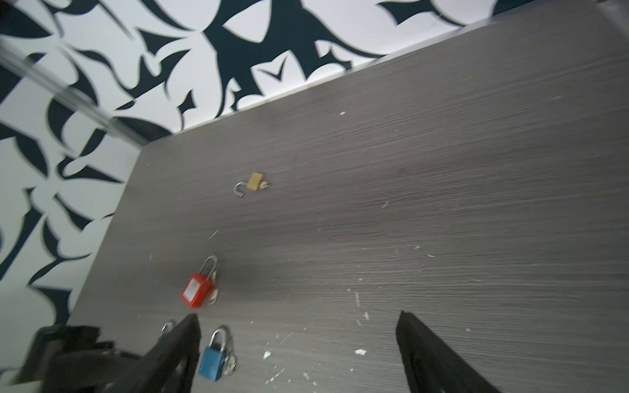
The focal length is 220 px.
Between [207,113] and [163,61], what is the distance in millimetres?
163

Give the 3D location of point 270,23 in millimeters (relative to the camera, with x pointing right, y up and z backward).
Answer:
(-64, 349, -468)

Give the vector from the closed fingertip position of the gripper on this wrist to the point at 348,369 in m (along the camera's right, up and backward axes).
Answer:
(0.061, -0.150, -0.181)

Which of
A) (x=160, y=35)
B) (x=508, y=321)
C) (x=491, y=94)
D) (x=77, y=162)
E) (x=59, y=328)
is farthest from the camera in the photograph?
(x=77, y=162)

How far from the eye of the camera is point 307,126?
0.483 metres

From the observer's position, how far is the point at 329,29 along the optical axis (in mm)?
471

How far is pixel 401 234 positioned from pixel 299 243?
15.9cm

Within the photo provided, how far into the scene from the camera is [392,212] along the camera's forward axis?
13.11 inches

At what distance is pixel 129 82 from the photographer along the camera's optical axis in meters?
0.616

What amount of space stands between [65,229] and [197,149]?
0.427m

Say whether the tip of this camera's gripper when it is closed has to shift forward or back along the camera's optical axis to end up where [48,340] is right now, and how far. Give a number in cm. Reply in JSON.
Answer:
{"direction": "forward", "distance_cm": 7.1}

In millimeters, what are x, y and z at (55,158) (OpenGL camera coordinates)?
(-690, 109, -621)

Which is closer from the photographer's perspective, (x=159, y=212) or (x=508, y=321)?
(x=508, y=321)

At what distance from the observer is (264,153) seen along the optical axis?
0.505 m

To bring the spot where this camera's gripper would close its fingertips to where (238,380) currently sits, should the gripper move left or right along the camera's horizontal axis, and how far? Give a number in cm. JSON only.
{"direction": "left", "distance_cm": 9.0}

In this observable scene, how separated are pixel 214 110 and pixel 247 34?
10.03 inches

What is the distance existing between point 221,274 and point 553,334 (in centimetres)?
44.6

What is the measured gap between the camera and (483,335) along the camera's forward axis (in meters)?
0.238

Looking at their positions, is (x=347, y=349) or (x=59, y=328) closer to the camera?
(x=59, y=328)

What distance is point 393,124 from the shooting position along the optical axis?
15.60 inches

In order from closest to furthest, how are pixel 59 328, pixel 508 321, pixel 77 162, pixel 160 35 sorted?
1. pixel 59 328
2. pixel 508 321
3. pixel 160 35
4. pixel 77 162

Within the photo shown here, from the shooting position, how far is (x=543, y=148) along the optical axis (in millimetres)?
287

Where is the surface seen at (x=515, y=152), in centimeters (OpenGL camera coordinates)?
(29.2, 5.9, -29.9)

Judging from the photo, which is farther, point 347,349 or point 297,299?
point 297,299

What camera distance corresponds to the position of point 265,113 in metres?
0.565

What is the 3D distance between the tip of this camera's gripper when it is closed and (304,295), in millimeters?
257

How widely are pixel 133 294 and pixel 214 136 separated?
408mm
